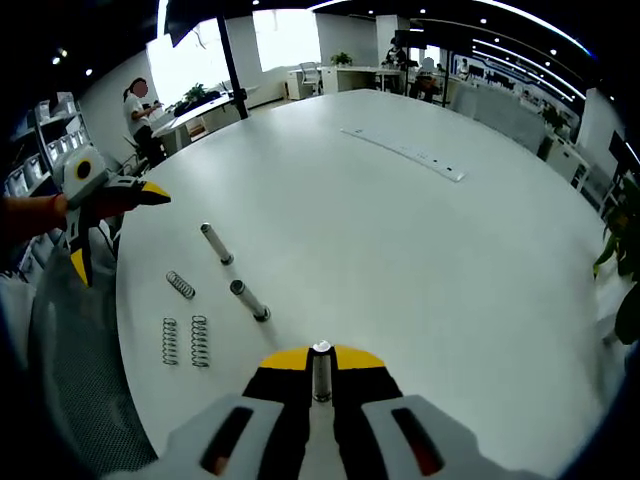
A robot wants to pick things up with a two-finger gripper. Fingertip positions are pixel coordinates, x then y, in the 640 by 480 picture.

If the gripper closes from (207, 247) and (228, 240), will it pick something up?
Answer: Yes

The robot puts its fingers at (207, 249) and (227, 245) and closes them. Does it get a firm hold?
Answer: Yes

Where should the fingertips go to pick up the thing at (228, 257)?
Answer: [[204, 244], [232, 245]]

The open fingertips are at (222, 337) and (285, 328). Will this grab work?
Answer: No

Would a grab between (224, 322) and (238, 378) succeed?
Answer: No

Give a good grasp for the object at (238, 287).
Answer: [[237, 314], [264, 289]]

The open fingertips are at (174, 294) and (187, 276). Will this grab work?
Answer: Yes

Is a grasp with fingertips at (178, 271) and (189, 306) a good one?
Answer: No

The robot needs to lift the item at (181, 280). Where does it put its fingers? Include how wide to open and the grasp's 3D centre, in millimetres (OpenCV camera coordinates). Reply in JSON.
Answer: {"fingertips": [[170, 295], [187, 272]], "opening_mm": 39, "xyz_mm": [-180, 45, 216]}

